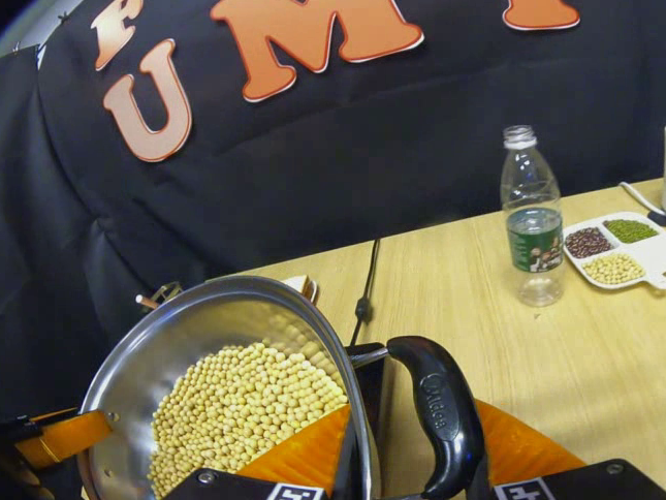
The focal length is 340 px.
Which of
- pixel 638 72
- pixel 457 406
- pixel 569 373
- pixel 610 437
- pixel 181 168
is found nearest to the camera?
pixel 457 406

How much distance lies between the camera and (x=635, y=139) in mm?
399

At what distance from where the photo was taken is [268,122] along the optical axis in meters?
0.57

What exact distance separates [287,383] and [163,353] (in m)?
0.13

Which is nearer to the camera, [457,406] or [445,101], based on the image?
[457,406]

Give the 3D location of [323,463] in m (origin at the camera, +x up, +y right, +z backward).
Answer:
(-0.077, -0.007, -0.086)

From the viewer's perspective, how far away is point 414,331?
37.6 cm

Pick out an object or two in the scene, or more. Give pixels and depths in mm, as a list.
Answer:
- side handle (438, 418): 96 mm

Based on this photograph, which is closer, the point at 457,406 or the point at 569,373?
the point at 457,406

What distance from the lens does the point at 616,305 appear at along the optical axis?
25.3 centimetres

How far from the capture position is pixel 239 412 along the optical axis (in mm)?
197

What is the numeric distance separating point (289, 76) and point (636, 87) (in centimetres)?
65.1

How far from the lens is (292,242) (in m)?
0.72

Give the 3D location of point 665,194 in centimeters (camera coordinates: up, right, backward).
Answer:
(9.9, 47.1, -28.9)

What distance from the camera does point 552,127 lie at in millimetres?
455

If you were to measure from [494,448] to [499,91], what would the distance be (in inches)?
22.90

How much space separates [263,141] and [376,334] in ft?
1.47

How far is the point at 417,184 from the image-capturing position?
0.59 meters
